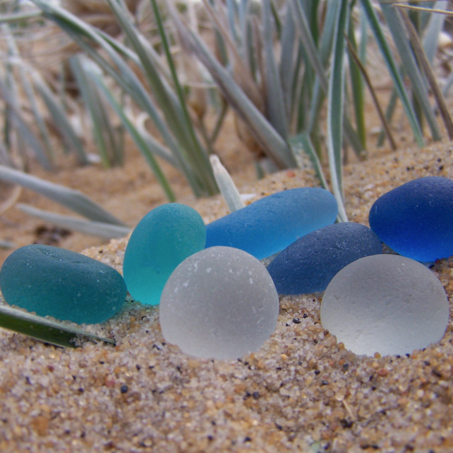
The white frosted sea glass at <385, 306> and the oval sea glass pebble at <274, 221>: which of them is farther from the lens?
The oval sea glass pebble.
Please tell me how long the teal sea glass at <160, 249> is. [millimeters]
18 mm.
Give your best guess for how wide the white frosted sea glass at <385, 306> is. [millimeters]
20 mm.
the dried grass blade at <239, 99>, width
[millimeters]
4 mm.
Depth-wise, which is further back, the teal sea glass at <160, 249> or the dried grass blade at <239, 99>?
The dried grass blade.
